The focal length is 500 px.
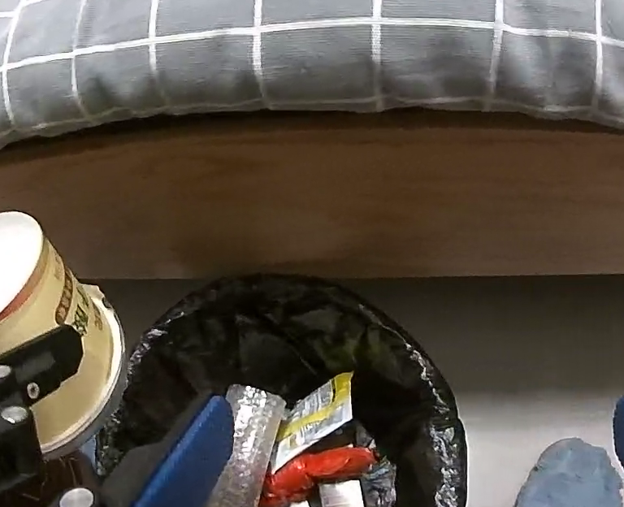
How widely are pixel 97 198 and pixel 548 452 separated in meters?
0.520

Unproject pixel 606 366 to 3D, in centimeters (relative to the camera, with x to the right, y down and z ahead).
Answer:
(36.3, 14.4, 53.8)

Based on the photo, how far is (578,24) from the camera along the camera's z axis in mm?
169

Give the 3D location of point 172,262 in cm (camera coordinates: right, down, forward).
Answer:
(-11.5, 0.6, 40.0)

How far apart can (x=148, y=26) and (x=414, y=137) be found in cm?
14.3

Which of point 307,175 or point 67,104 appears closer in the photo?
point 67,104

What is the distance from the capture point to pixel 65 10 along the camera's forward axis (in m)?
0.210

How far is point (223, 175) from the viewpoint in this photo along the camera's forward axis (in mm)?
292

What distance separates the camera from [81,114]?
229 mm

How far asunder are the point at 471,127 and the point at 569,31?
0.247 feet

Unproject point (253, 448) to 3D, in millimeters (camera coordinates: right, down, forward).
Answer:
(-60, 176, 434)

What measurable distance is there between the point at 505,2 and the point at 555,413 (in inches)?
20.02

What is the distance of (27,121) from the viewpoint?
0.232 meters

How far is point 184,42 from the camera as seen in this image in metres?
0.199

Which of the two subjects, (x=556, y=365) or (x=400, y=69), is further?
(x=556, y=365)

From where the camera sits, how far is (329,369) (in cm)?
47.7

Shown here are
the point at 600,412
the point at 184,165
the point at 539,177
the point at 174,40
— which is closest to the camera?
the point at 174,40

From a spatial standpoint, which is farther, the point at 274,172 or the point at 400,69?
the point at 274,172

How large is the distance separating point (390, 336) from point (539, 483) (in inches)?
11.32

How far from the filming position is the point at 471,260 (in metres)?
0.353

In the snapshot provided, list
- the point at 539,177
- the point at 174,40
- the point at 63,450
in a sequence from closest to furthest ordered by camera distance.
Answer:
1. the point at 63,450
2. the point at 174,40
3. the point at 539,177

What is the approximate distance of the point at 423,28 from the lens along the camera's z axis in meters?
0.180

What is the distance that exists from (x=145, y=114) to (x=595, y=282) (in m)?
0.592
